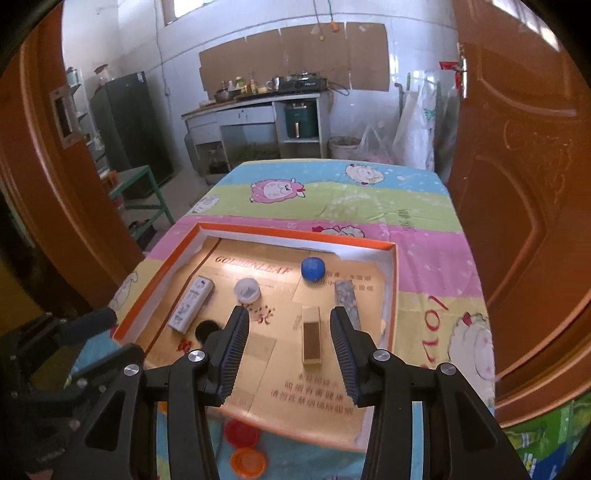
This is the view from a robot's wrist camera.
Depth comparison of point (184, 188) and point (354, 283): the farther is point (184, 188).
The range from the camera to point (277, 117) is 57.3 in.
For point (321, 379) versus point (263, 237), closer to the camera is point (321, 379).
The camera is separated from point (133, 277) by 12.3 in.
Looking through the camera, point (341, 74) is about 56.6 in away.
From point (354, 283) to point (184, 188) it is 91.6 in.
